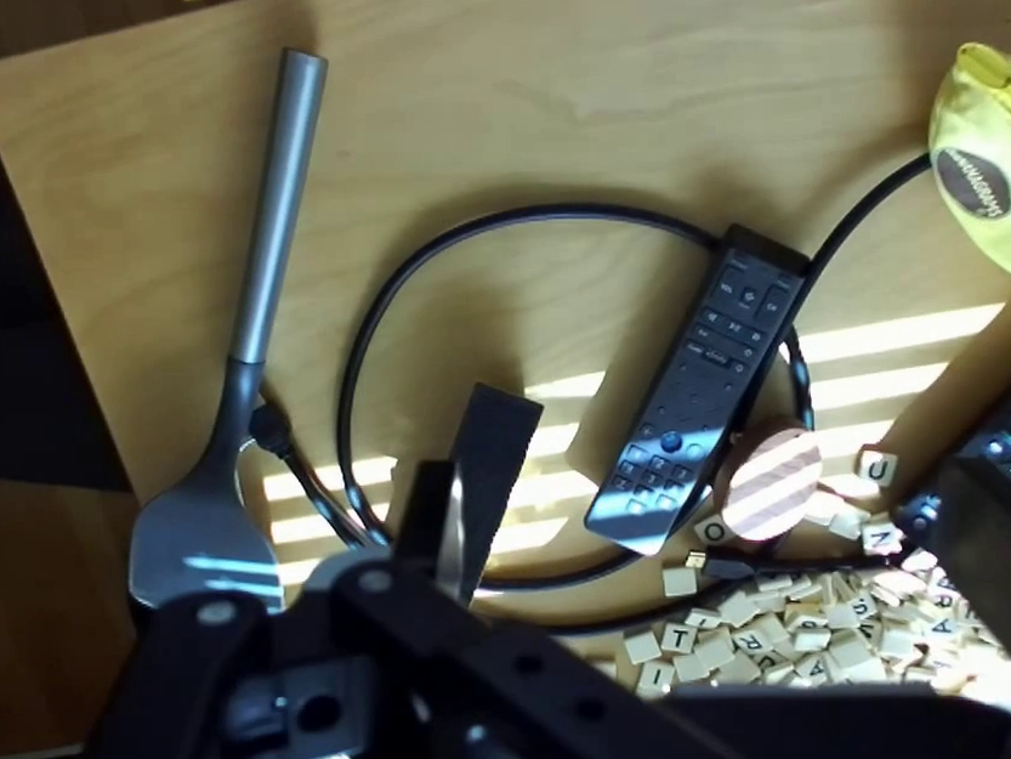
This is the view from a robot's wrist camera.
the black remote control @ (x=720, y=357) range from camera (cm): 45.8
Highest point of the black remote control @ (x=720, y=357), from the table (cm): 2.7
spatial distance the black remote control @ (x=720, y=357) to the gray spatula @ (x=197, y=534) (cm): 30.1
